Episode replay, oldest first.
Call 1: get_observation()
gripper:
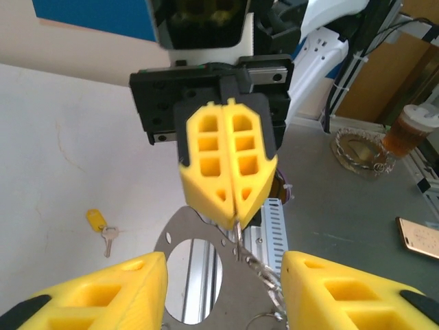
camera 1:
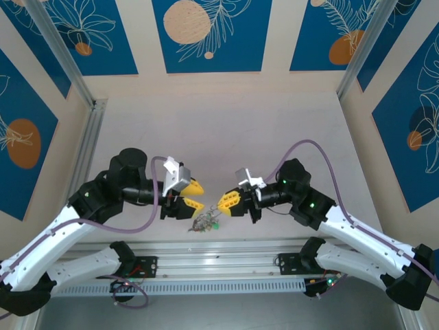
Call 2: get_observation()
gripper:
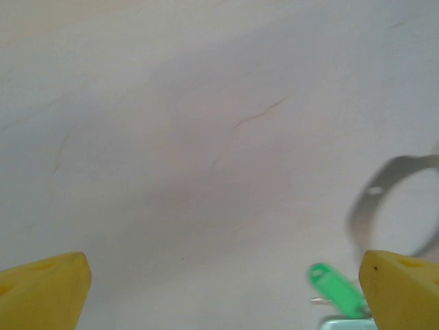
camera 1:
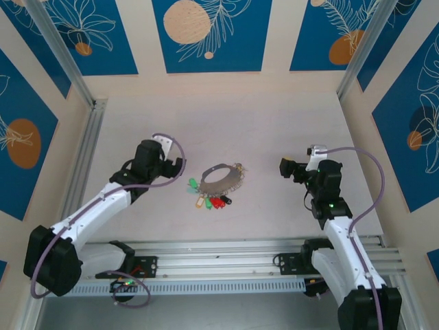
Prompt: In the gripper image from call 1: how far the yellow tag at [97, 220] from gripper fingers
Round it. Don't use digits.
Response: Forty-two centimetres.

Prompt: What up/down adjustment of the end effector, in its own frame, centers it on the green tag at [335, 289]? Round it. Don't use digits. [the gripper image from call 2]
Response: Twelve centimetres down.

